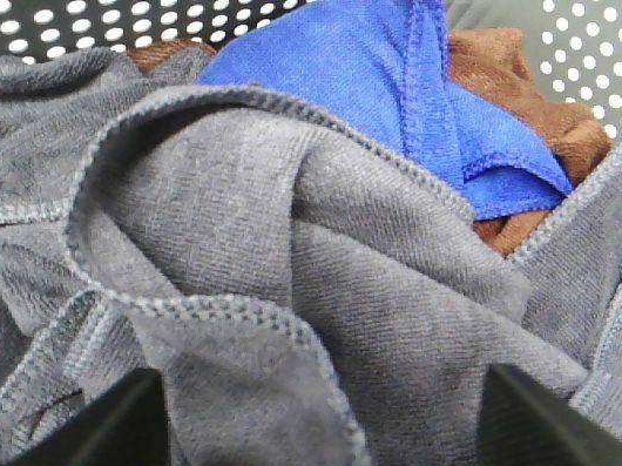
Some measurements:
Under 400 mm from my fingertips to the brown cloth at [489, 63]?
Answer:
Yes.
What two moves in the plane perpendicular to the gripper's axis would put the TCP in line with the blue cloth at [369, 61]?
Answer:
18 mm to the right; 64 mm up.
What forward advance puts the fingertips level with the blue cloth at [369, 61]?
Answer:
113 mm.
